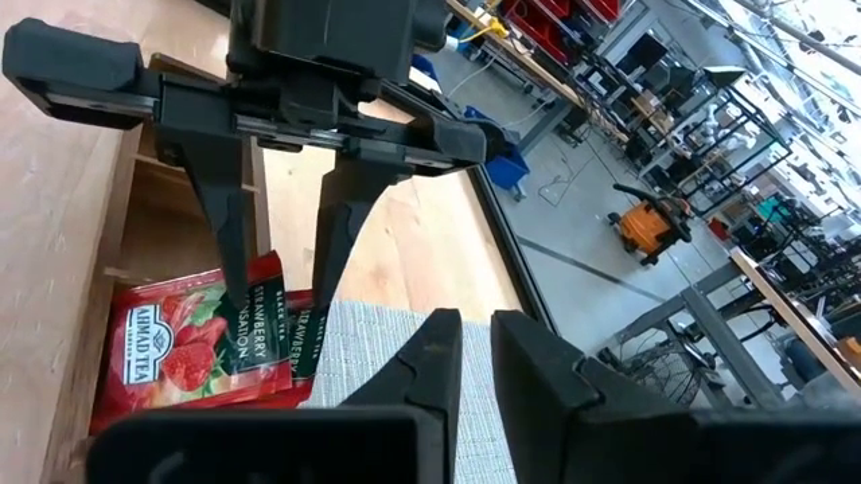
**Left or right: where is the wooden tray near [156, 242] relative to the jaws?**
Left

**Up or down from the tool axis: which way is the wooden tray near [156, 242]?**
Down

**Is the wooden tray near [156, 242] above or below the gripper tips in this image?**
Above

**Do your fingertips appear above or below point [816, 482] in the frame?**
Above

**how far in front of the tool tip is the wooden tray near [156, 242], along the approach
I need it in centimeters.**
~14.5 cm

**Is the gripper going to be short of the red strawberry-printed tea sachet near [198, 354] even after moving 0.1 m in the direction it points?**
No

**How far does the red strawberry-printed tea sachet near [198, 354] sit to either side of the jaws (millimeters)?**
106 mm to the left

